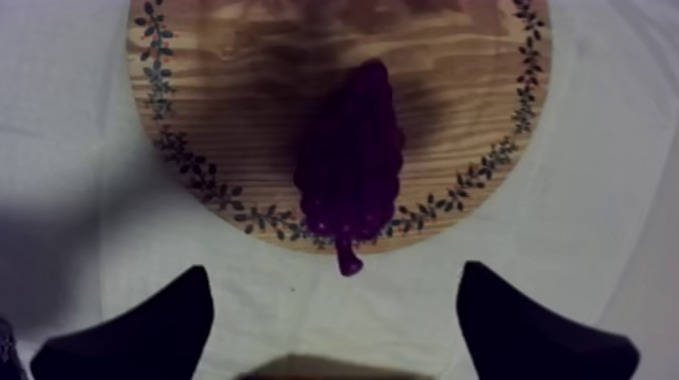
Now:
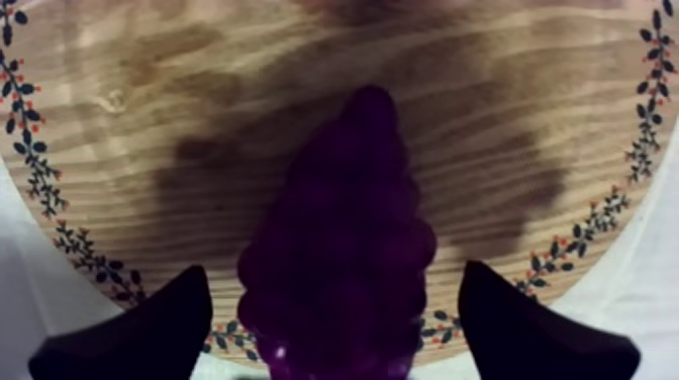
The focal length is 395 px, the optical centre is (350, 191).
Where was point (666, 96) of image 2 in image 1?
[536, 85]
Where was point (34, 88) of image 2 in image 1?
[173, 35]
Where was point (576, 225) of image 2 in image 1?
[483, 157]
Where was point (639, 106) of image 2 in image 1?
[518, 89]
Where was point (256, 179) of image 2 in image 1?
[304, 109]
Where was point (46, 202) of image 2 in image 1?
[158, 111]
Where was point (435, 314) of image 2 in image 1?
[400, 208]
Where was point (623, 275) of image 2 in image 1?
[523, 207]
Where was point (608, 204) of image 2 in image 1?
[503, 146]
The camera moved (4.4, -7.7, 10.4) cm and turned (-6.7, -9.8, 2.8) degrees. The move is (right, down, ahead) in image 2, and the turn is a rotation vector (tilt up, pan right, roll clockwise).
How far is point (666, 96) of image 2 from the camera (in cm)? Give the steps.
Same point in image 1: (536, 85)
Lens distortion: too large to triangulate
Estimated depth: about 12.7 cm
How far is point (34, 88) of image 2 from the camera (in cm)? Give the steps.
Same point in image 1: (173, 35)
Lens distortion: too large to triangulate
Estimated depth: about 11.3 cm
